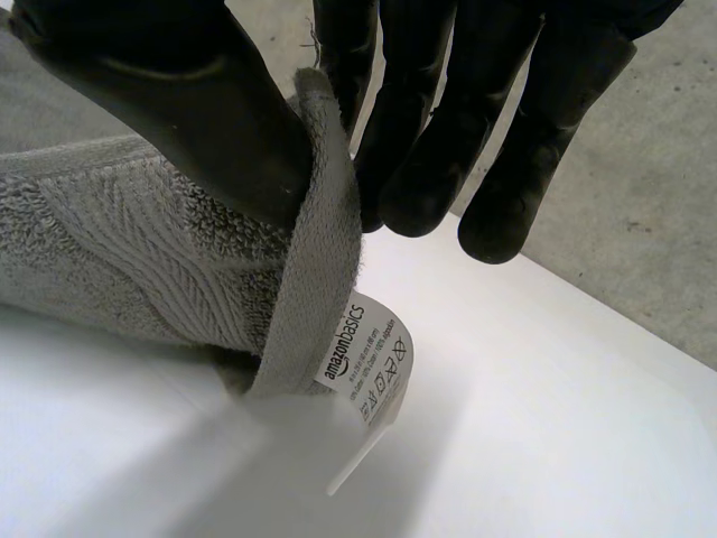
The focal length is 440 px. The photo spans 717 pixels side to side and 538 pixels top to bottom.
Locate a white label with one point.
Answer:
[364,360]

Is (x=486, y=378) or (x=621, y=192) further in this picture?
(x=621, y=192)

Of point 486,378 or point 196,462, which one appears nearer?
point 196,462

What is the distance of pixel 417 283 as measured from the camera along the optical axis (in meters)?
0.395

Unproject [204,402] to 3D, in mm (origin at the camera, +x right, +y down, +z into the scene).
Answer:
(-62, 57, 182)

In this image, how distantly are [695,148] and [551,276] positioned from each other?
0.717 ft

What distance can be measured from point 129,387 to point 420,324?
0.678 feet

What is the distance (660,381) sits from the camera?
0.440 m

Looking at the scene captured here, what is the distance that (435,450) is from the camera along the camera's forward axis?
22.1 centimetres

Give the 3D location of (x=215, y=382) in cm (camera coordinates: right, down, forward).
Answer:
(-6.0, 5.1, 19.1)

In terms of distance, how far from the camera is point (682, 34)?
1.636 ft

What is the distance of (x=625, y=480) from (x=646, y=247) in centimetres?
39.4

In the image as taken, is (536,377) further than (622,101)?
No

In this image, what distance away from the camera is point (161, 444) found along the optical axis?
0.162 meters

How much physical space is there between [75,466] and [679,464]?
1.212 feet

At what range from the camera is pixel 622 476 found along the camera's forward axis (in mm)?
267

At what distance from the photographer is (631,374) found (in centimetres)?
41.8

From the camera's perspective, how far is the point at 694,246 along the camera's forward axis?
538mm
